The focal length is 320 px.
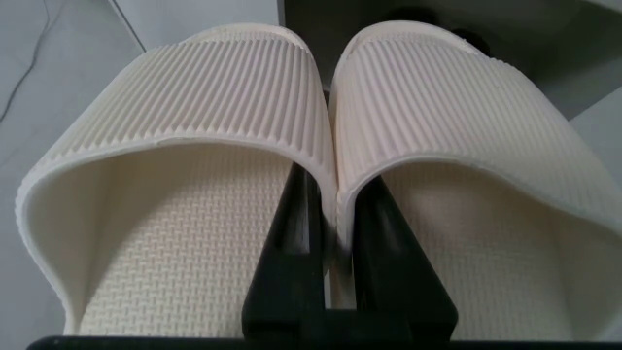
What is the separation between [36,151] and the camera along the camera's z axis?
900 millimetres

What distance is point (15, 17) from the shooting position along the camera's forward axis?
1116mm

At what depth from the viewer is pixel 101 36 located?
1.04 meters

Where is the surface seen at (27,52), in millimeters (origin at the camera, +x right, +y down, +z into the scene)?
(-930, -407, 1052)

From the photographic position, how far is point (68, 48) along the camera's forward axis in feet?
3.42

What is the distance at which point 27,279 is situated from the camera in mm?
780

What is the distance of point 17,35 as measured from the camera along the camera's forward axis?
1.08 meters

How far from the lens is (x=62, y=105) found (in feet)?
3.13

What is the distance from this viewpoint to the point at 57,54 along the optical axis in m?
1.04

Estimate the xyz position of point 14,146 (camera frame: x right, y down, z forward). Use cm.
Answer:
(-84.6, -8.0, 91.3)

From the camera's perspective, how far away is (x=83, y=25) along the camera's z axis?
105.9 cm

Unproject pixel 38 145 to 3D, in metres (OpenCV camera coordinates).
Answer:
(-0.773, -0.083, 0.908)
